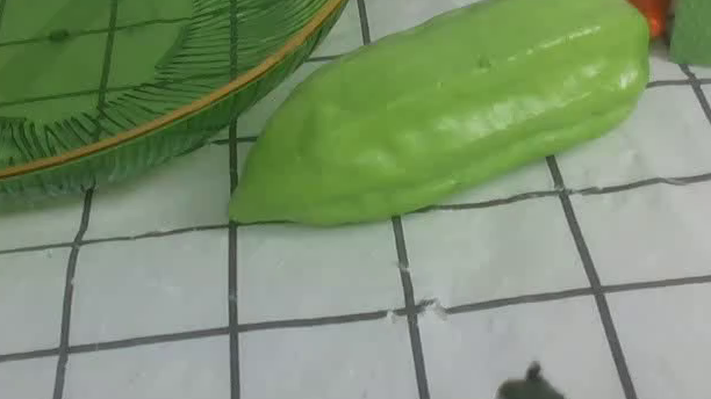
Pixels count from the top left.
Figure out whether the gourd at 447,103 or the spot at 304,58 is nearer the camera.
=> That would be the gourd at 447,103.
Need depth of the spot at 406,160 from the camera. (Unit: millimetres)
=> Roughly 285 millimetres from the viewpoint.
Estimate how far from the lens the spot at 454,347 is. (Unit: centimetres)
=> It's about 27.4 centimetres away.
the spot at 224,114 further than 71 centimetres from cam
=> No
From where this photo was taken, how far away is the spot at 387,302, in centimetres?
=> Around 28.6 centimetres.
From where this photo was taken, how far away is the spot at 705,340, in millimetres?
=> Depth: 270 millimetres.
